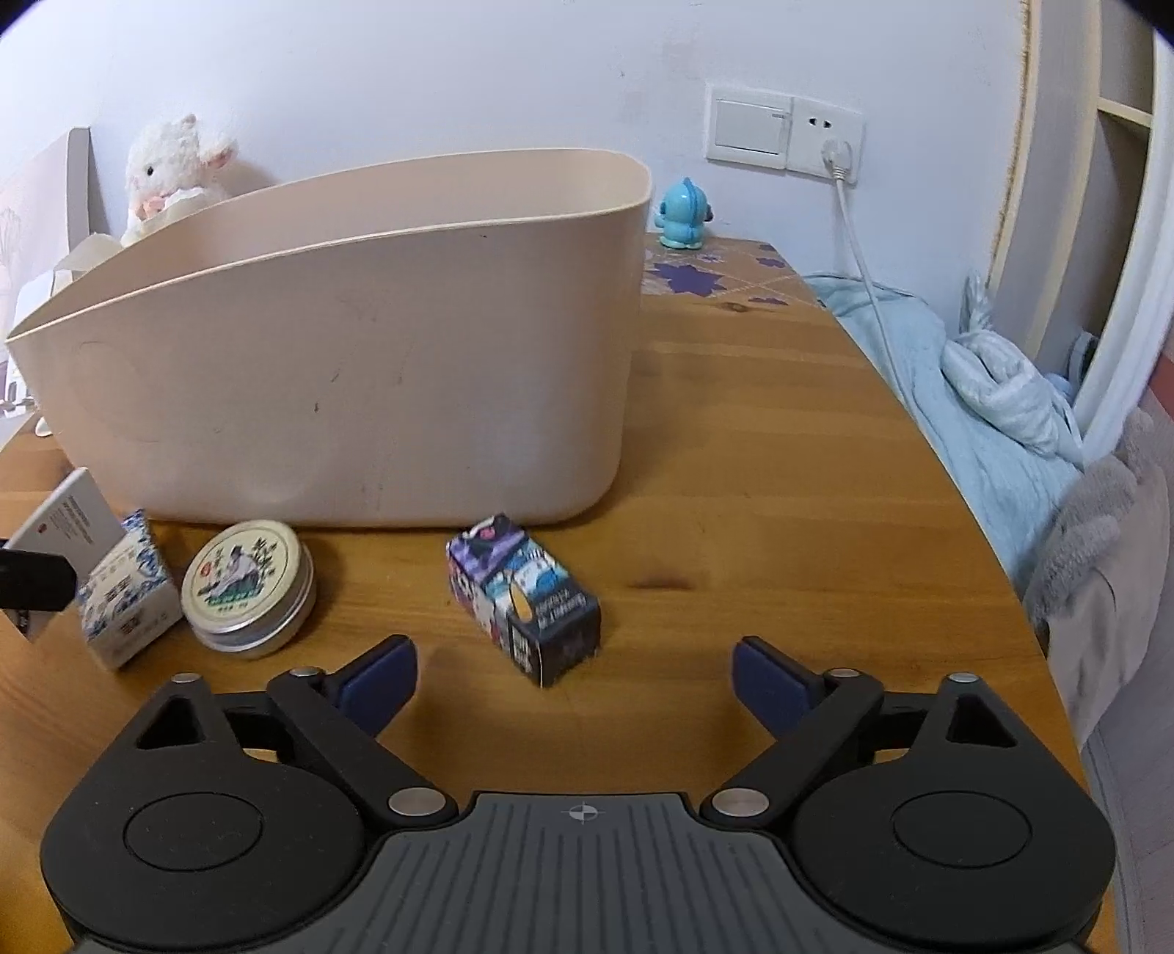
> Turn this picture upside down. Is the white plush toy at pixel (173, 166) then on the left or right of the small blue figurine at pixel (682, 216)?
Right.
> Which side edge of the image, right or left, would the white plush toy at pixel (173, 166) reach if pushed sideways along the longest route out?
Right.
